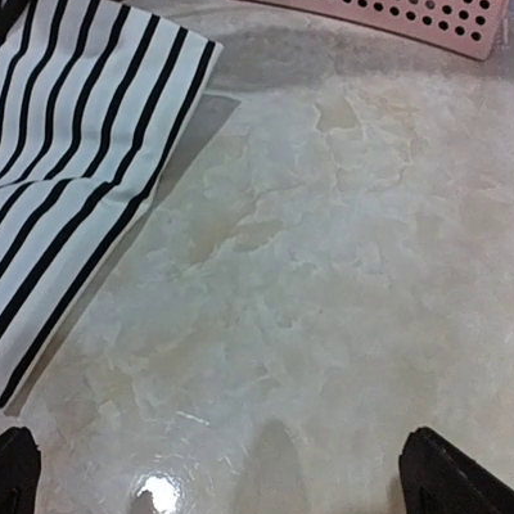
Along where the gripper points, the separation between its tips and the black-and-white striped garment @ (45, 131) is 185 millimetres.
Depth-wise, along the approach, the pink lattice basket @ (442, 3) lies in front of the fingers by 284 millimetres.
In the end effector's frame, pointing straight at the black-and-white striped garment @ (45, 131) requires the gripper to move up.
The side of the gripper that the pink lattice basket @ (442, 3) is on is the right.
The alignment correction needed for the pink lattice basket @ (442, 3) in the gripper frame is 183 millimetres to the right and 137 millimetres up.
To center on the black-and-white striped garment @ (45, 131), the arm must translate left.
